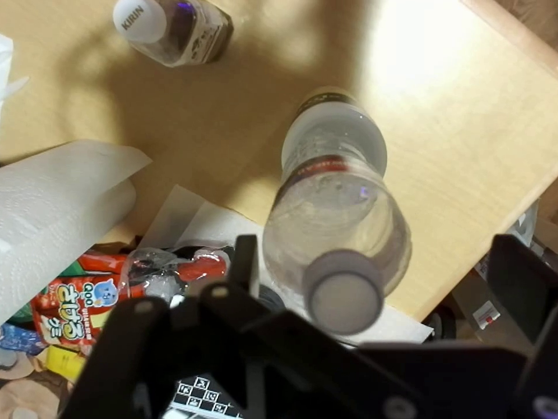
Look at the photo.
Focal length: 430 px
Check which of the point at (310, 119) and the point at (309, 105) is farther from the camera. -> point at (309, 105)
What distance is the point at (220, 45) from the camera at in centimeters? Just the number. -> 47.0
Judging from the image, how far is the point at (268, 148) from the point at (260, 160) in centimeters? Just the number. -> 2.0
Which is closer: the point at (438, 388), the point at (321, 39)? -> point at (438, 388)
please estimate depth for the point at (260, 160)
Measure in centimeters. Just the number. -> 55.4
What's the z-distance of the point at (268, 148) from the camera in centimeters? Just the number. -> 54.8
